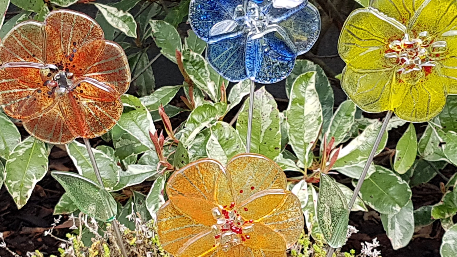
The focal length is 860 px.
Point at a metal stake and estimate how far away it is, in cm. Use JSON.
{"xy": [350, 205], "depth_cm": 66.2}
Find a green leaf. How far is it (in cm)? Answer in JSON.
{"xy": [304, 115], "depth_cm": 70.9}
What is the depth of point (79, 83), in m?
0.619
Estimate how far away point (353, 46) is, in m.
0.597
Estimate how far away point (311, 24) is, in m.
0.622
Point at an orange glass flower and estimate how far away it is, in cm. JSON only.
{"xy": [229, 222], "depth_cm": 59.5}
